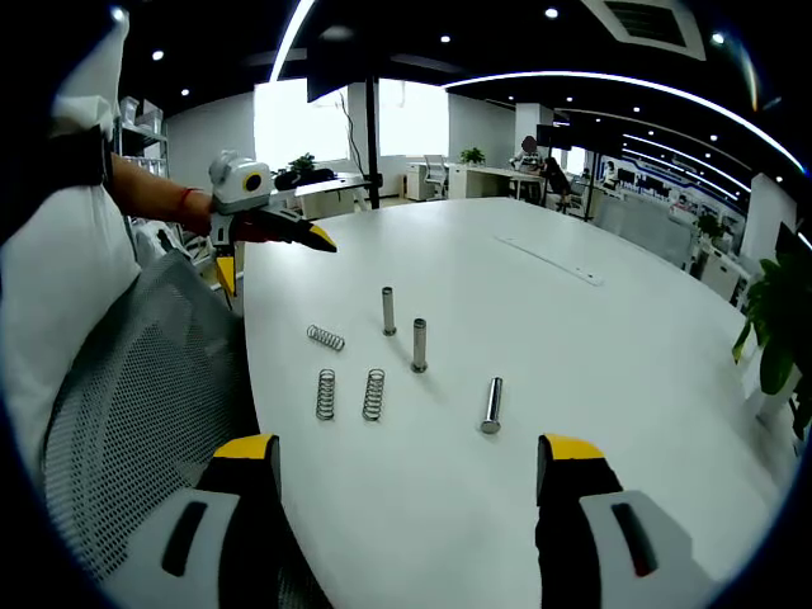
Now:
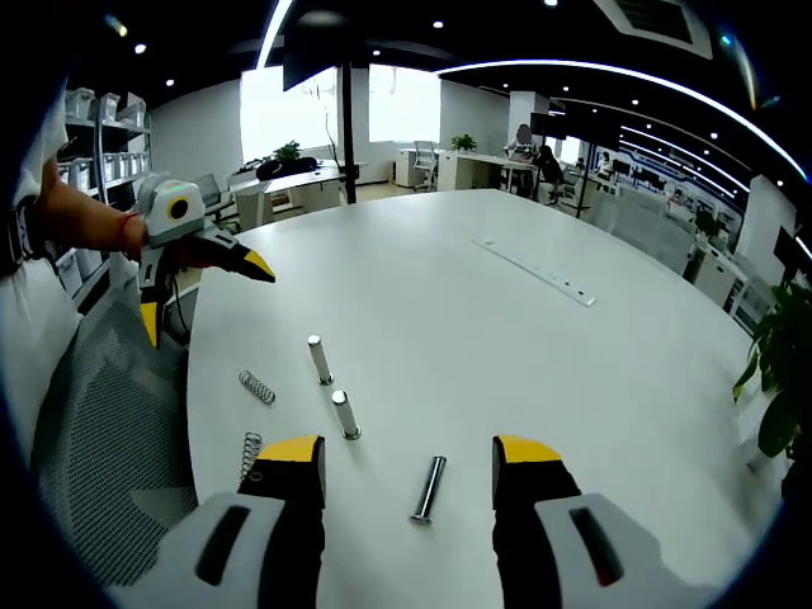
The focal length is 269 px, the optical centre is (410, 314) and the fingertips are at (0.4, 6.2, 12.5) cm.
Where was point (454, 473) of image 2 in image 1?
[509, 391]
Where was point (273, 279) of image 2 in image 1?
[335, 250]
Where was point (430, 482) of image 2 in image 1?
[493, 395]
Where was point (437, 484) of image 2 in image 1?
[498, 397]
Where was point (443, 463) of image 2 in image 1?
[500, 382]
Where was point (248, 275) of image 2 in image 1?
[310, 246]
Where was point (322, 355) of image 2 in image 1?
[391, 305]
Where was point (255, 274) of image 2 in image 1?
[318, 245]
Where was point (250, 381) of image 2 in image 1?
[318, 333]
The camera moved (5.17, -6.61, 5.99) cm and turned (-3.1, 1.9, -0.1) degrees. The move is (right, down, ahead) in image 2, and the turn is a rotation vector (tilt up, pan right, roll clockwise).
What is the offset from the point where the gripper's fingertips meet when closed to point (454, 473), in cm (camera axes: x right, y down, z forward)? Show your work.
In image 1: (509, 391)
Lens distortion: too large to triangulate
Depth ≈ 19.1 cm
Right of the camera ≈ 3.6 cm
Down from the camera ≈ 13.1 cm
Offset = (right, down, depth) − fingertips = (3.6, 13.1, 19.1) − (0.4, 6.2, 12.5) = (3.2, 6.9, 6.6) cm
If I closed now, would that point be between the fingertips? no
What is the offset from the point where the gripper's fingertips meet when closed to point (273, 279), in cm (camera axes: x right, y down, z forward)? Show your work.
In image 1: (335, 250)
Lens distortion: too large to triangulate
Depth ≈ 28.5 cm
Right of the camera ≈ -16.1 cm
Down from the camera ≈ -4.1 cm
Offset = (right, down, depth) − fingertips = (-16.1, -4.1, 28.5) − (0.4, 6.2, 12.5) = (-16.5, -10.3, 16.0) cm
If I closed now, would that point be between the fingertips? no
